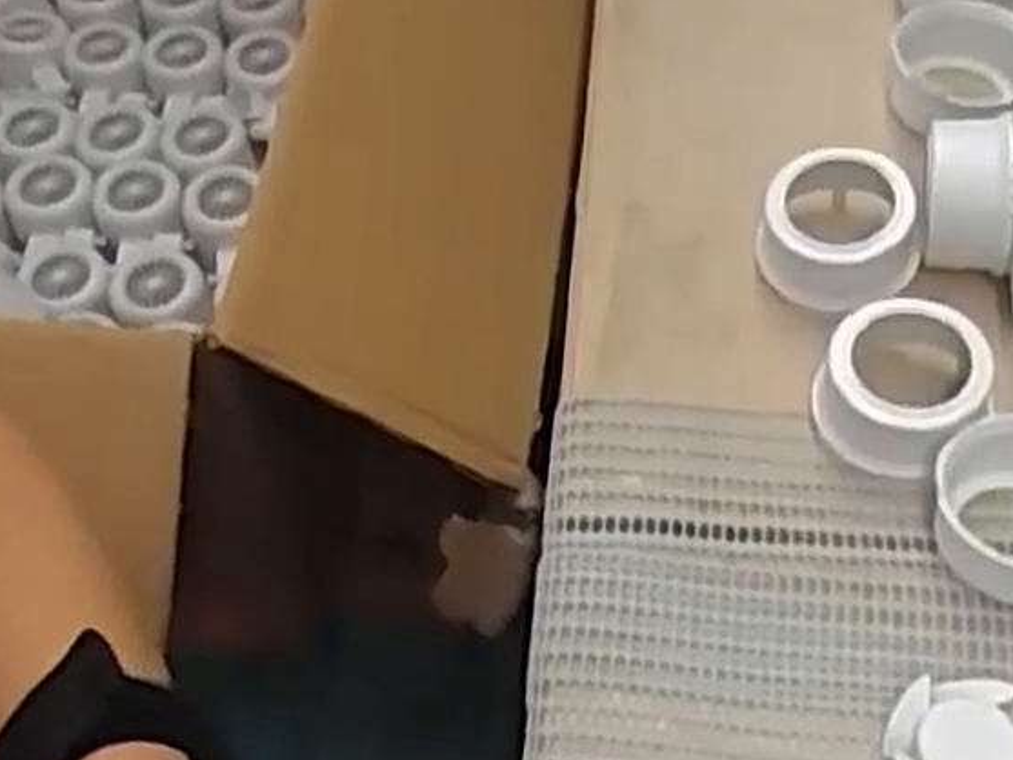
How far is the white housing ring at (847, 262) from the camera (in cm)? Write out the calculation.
Edges: (837, 147), (837, 314)
Real size ≈ 5.5 cm
Size in pixels = 314 − 147 = 167 px
Focal length ≈ 1420 px
Depth = focal length × real size ÷ size in pixels = 1420 × 5.5 ÷ 167 = 46.8 cm
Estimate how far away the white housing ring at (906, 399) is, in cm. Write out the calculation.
Edges: (811, 385), (993, 385)
Real size ≈ 5.6 cm
Size in pixels = 993 − 811 = 182 px
Depth = focal length × real size ÷ size in pixels = 1420 × 5.6 ÷ 182 = 43.7 cm
